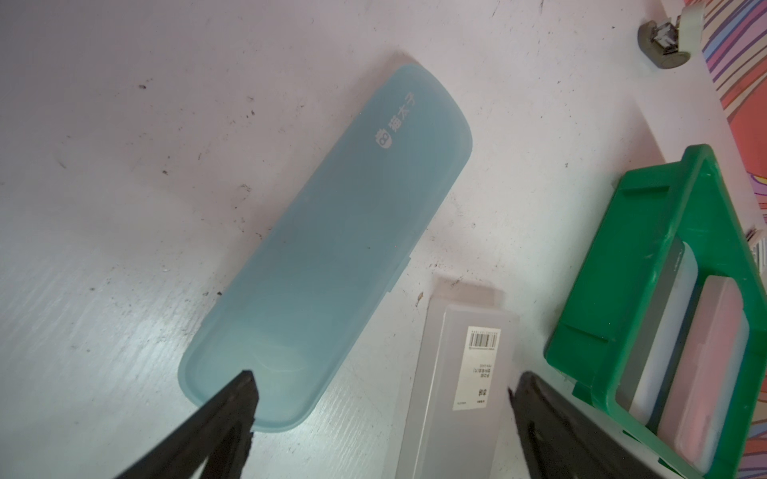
Prompt: Do you need to move left to be aligned with the blue pencil case at (327, 249)? Answer yes or no.
Response: Yes.

Prompt: If I want the jaws centered on the blue pencil case at (327, 249) vertically in the wrist view, how far up or down do I go? In cm, please. Answer in a sentence.
Response: Moving 1.4 cm up aligns it.

Prompt: What's the remaining forward stroke to the blue pencil case at (327, 249)? In cm, please. Answer in a sentence.
Response: That'd be 6.8 cm.

